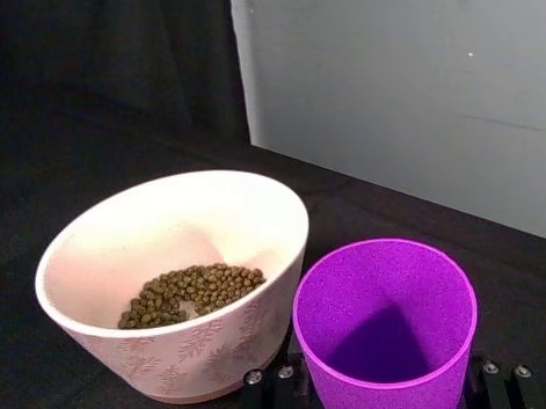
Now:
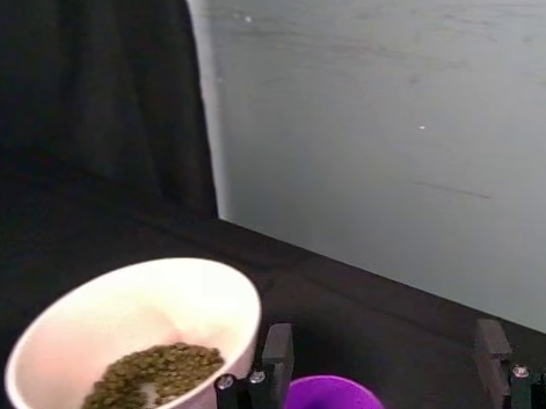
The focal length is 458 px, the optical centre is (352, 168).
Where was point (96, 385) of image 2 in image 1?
[133, 302]
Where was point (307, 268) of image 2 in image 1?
[352, 193]
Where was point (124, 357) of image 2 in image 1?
[161, 276]
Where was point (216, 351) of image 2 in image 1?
[258, 272]
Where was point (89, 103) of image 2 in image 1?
[118, 35]
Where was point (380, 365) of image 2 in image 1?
hidden
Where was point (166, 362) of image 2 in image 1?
[206, 281]
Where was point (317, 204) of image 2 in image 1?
[353, 142]
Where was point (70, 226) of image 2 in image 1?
[102, 153]
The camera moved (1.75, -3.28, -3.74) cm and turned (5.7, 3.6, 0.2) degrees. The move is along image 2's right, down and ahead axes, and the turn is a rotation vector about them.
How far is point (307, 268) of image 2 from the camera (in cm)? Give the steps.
Same point in image 1: (352, 193)
Lens distortion: small
Without the rotation = (352, 193) rotated by (-5.7, -3.6, -0.2) degrees = (323, 239)
Parallax in y = 239 − 268 = -29 px
Pixels from centre = 239 − 168 = 71 px
Depth = (focal length × move down − pixels from centre × move ahead) / parallax = (458 × (-3.28) − 71 × (-3.74)) / (-29) = (-1502.24 − (-265.54)) / (-29) = -1236.7 / (-29) = 42.6 cm
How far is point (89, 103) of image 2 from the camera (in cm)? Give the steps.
Same point in image 1: (118, 35)
Lens distortion: small
Without the rotation = (118, 35) rotated by (-5.7, -3.6, -0.2) degrees = (86, 80)
Parallax in y = 80 − 103 = -23 px
Pixels from centre = 80 − 168 = -88 px
Depth = (focal length × move down − pixels from centre × move ahead) / parallax = (458 × (-3.28) − (-88) × (-3.74)) / (-23) = (-1502.24 − 329.12) / (-23) = -1831.36 / (-23) = 79.6 cm
